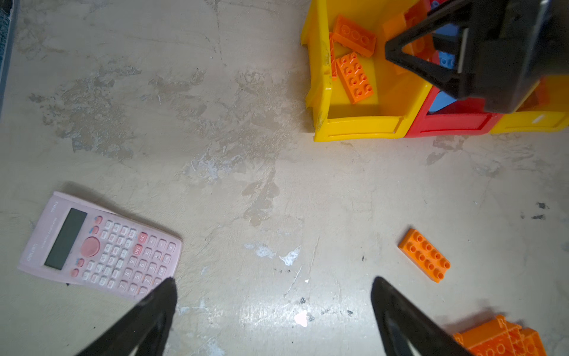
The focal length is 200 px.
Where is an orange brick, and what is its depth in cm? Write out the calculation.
Pixel: (415, 246)
Edges: (416, 264), (433, 246)
Size in pixels = sqrt((433 - 416)**2 + (264 - 246)**2) = 25 px
True size ~ 3.1 cm
Distance = focal length * true size / size in pixels = 200 * 3.1 / 25 = 24.8 cm
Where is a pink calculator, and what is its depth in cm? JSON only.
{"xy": [89, 247], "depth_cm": 22.2}
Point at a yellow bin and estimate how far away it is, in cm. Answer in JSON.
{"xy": [404, 88], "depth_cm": 24.1}
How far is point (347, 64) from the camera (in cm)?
28.2
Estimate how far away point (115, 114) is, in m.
0.258
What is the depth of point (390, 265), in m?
0.269
